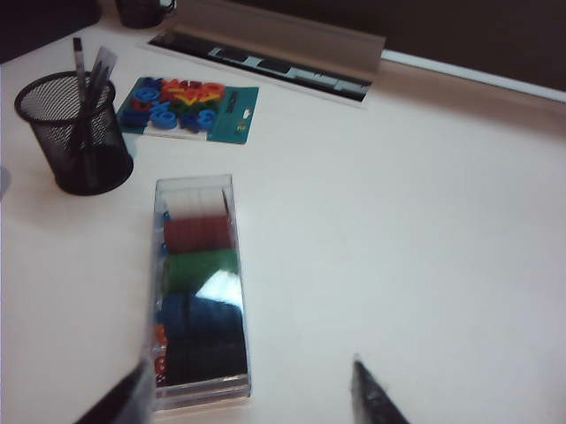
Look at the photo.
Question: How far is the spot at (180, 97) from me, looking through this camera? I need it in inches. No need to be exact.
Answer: It's roughly 22 in from the lens.

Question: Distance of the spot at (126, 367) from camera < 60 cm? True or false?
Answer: True.

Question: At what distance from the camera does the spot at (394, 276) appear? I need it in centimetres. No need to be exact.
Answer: The spot at (394, 276) sits about 39 cm away.

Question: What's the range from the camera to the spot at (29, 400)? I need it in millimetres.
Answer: 298 mm, roughly.

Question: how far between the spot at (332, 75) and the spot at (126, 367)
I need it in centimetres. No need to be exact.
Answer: Looks like 50 cm.

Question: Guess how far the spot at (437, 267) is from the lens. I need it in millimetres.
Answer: That's 399 mm.

